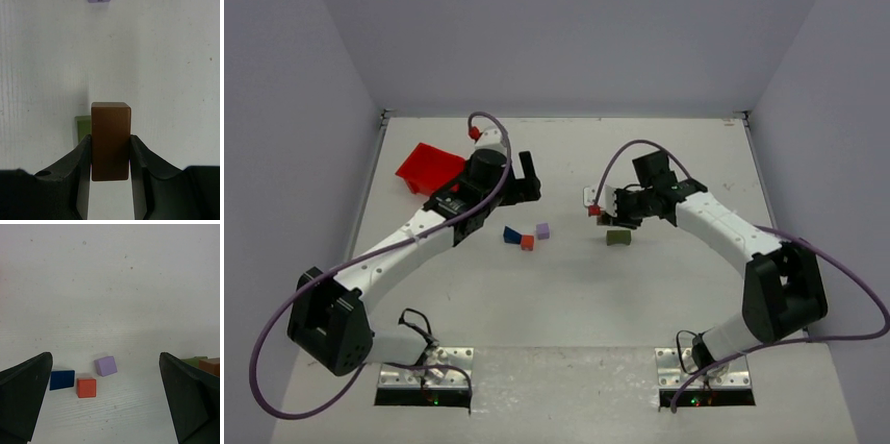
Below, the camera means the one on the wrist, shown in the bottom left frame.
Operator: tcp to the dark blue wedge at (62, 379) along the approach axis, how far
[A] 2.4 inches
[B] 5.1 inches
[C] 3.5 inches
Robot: [A]
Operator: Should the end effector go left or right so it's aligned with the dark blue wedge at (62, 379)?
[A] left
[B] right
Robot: [A]
